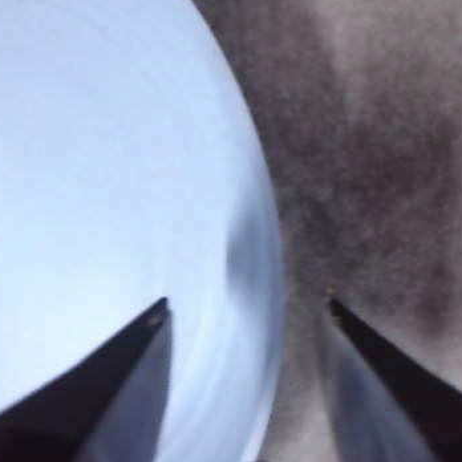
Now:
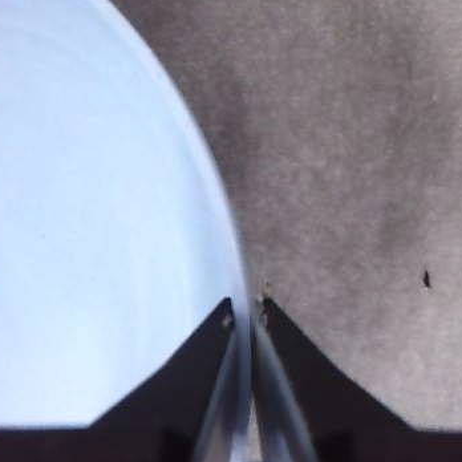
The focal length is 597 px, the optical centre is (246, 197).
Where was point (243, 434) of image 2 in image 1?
moved
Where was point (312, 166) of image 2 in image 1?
[312, 196]
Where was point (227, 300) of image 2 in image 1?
on the gripper
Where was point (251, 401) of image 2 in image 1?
on the gripper
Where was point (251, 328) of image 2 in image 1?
on the gripper
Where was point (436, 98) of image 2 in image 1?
out of view
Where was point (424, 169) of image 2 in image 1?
out of view
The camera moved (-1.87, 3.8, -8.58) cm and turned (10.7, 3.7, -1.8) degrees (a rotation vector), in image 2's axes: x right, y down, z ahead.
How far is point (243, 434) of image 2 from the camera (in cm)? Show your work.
Match in image 1: it moved, so can't triangulate
Estimated depth ≈ 12.2 cm
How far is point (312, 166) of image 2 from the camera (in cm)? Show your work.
Match in image 1: (312, 196)
Lens distortion: small
Corrected for the turn = (312, 196) rotated by (-10.7, -3.7, 1.8) degrees = (272, 310)
Disparity in y = 310 − 166 = 144 px
Pixels from centre = 310 − 197 = 113 px
Depth = (focal length × move down − pixels from centre × move ahead) / disparity = (597 × 3.8 − 113 × (-8.58)) / 144 = (2268.6 − (-969.54)) / 144 = 3238.14 / 144 = 22.5 cm
